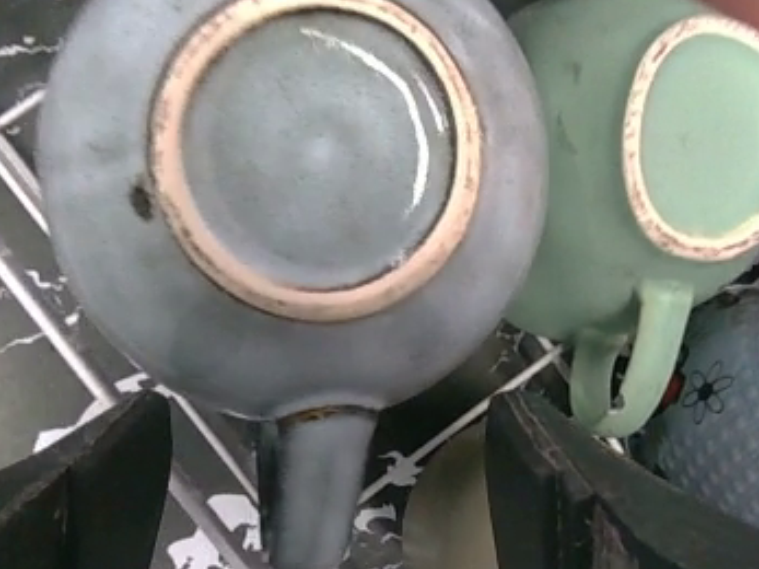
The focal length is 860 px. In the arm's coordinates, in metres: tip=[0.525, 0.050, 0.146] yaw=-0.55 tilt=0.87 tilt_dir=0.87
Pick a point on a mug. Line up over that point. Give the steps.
Mug: at (672, 103)
Going straight down, the gripper lands at: (328, 404)
Gap right in the picture ≈ 0.072 m
Gap up in the picture ≈ 0.058 m
Picture right, in the arm's axes = (cos(yaw), sin(yaw)) = (cos(-0.55), sin(-0.55)) = (0.853, -0.523)
Picture up, in the arm's axes = (-sin(yaw), cos(yaw)) = (0.523, 0.853)
Move = gap right * picture right + gap up * picture up = 0.072 * (0.853, -0.523) + 0.058 * (0.523, 0.853) = (0.092, 0.012) m
Target = tip + move = (0.525, 0.050) + (0.092, 0.012) = (0.617, 0.062) m
Distance to move = sqrt(0.092^2 + 0.012^2) = 0.093 m
Already lined up (within 0.02 m)? 0.093 >= 0.02, so no
